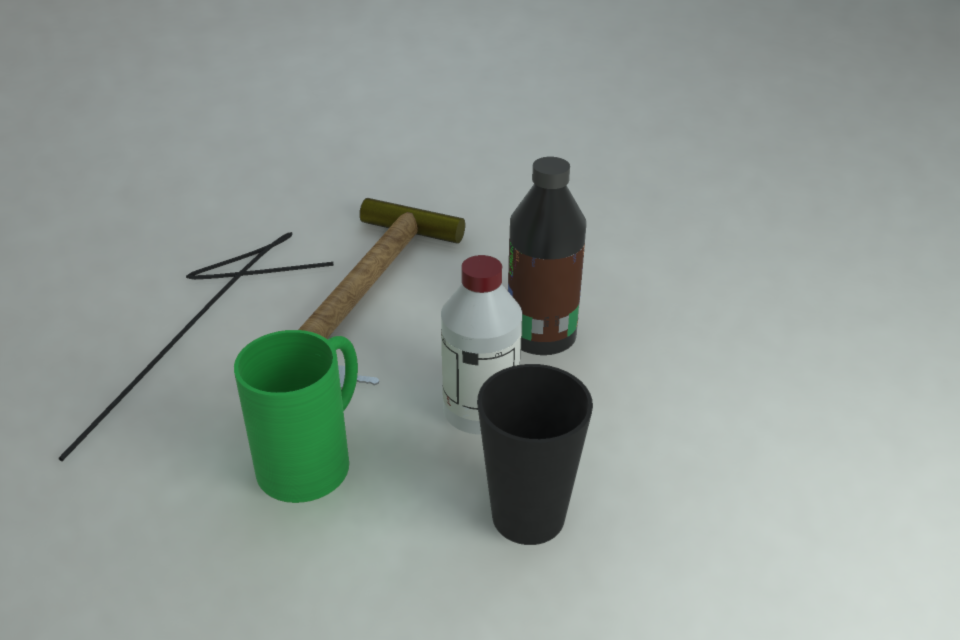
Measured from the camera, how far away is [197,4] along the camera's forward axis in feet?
5.01

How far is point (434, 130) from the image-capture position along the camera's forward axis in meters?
1.17

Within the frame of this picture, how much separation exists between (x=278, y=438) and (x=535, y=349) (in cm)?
26.2

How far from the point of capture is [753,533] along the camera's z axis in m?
0.66

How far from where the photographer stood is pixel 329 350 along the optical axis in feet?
2.17

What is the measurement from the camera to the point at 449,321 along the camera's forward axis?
68.9 centimetres

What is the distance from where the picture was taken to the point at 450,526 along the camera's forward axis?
0.67 meters

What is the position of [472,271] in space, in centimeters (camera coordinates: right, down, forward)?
(-0.5, -3.5, 67.2)

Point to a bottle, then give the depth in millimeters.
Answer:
[547, 259], 756 millimeters

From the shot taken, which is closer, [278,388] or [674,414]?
[278,388]

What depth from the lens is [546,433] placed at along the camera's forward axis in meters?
0.66

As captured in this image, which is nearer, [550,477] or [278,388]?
[550,477]

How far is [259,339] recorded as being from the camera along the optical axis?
664 millimetres

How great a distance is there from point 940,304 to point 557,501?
0.48 m

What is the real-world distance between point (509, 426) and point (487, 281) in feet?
0.34

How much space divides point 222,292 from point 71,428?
19.9 centimetres

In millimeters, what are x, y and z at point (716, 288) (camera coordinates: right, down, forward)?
(230, -31, 900)
